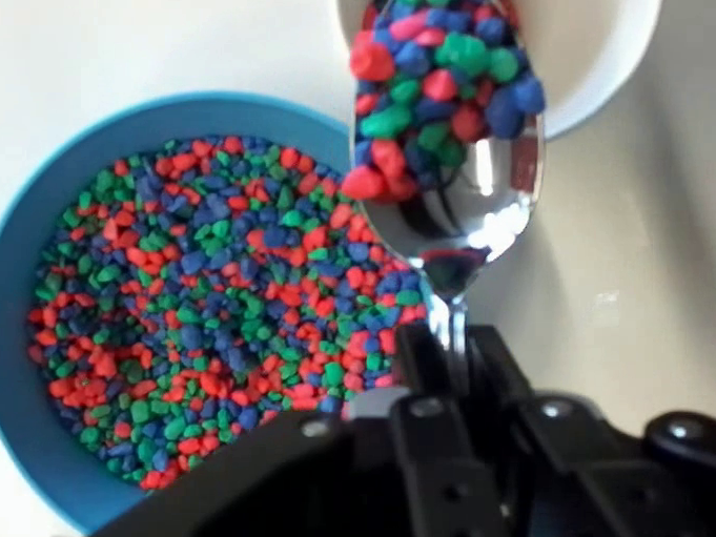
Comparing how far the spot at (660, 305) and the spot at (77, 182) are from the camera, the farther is the spot at (660, 305).
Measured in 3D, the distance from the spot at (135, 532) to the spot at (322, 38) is 0.25 meters.
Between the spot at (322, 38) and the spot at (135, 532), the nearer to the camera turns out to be the spot at (135, 532).
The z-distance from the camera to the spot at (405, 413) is 0.13 meters.
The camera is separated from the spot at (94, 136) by 0.26 meters.
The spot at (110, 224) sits 0.28 meters from the camera.
